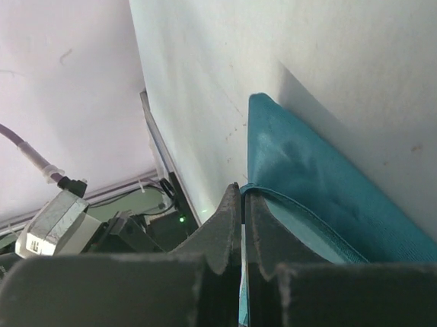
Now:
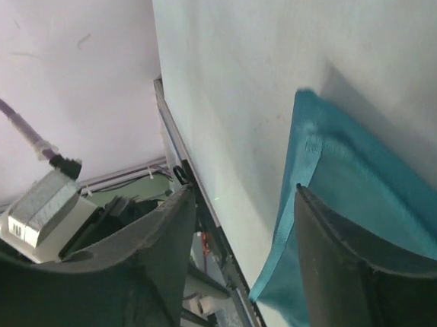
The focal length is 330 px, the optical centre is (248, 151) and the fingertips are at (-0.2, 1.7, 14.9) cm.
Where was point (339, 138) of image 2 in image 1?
[291, 139]
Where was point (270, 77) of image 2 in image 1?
[234, 83]
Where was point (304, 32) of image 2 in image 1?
[258, 32]
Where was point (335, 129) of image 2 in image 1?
[287, 130]
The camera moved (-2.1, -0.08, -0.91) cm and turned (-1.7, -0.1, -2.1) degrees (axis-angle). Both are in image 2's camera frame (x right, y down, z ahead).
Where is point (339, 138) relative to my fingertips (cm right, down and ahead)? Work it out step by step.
In image 1: (291, 139)
Lens distortion: small
Corrected for the turn = (291, 139) rotated by (1.7, 0.1, 2.1) degrees = (292, 131)
Disparity in x = 292 - 339 = -47 px
Pixels from centre = 292 - 248 = 44 px
Depth = (focal length × move right - pixels from centre × move ahead) / disparity = (330 × (-2.1) - 44 × (-0.91)) / (-47) = (-693 - (-40.04)) / (-47) = -652.96 / (-47) = 13.9 cm
Right of the camera = (x - centre x) × depth / focal length = (339 - 248) × 13.9 / 330 = 3.8 cm
Down from the camera = (y - centre y) × depth / focal length = (138 - 151) × 13.9 / 330 = -0.5 cm
Offset = (right, down, depth) - fingertips = (3.8, -0.5, 13.9) - (-0.2, 1.7, 14.9) = (4.0, -2.2, -1.0) cm
Between the fingers? no
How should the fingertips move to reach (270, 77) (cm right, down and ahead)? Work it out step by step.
In image 1: (234, 83)
Lens distortion: small
Corrected for the turn = (234, 83) rotated by (1.7, 0.1, 2.1) degrees = (237, 72)
Disparity in x = 237 - 270 = -33 px
Pixels from centre = 237 - 248 = -11 px
Depth = (focal length × move right - pixels from centre × move ahead) / disparity = (330 × (-2.1) - (-11) × (-0.91)) / (-33) = (-693 - 10.01) / (-33) = -703.01 / (-33) = 21.3 cm
Right of the camera = (x - centre x) × depth / focal length = (270 - 248) × 21.3 / 330 = 1.4 cm
Down from the camera = (y - centre y) × depth / focal length = (77 - 151) × 21.3 / 330 = -4.8 cm
Offset = (right, down, depth) - fingertips = (1.4, -4.8, 21.3) - (-0.2, 1.7, 14.9) = (1.6, -6.5, 6.4) cm
Between the fingers? no
